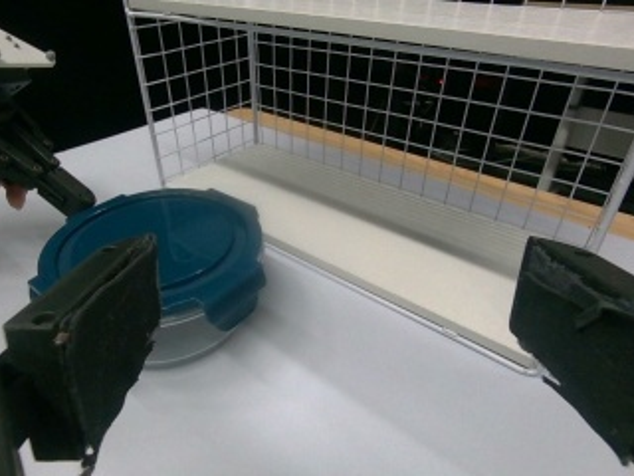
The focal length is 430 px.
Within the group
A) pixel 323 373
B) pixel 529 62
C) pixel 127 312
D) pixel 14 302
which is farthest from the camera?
pixel 14 302

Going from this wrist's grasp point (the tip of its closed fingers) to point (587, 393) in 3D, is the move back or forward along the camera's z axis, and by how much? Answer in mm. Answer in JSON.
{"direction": "back", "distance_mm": 37}

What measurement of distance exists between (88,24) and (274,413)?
80.1 cm

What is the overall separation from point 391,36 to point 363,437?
230mm

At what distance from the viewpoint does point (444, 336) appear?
316 millimetres

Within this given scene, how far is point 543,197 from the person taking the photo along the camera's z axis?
47.9 centimetres

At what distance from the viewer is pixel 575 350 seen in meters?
0.078

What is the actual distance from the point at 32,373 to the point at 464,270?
1.110 ft

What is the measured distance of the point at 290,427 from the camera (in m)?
0.252

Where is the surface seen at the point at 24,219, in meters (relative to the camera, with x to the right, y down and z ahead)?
(-0.305, -0.020, 0.430)

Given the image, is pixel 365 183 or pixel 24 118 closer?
pixel 24 118

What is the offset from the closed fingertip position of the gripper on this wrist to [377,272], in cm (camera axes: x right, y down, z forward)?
(4.6, 2.2, 24.1)

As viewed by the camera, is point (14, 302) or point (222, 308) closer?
point (222, 308)

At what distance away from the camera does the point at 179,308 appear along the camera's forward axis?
248 mm

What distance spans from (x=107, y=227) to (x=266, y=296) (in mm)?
131

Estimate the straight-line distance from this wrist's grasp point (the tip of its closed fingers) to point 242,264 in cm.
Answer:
17.5

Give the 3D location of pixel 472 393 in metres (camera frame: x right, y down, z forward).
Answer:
(0.098, 0.098, 0.277)

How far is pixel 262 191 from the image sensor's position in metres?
0.462

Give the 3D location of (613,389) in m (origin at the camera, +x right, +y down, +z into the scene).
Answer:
(0.047, 0.024, 0.071)

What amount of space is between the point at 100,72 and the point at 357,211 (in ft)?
2.130

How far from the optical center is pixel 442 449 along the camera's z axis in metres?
0.245

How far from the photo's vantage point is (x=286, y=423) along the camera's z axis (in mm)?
254

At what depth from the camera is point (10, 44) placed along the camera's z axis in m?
0.297

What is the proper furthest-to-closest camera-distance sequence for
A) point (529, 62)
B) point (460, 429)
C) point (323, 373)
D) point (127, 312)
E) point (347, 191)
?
point (347, 191) > point (323, 373) > point (460, 429) > point (529, 62) > point (127, 312)

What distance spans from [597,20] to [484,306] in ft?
0.636

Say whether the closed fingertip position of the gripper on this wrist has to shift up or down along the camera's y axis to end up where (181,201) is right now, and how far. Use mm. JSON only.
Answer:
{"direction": "up", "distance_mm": 35}

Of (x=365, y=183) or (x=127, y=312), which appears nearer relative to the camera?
(x=127, y=312)
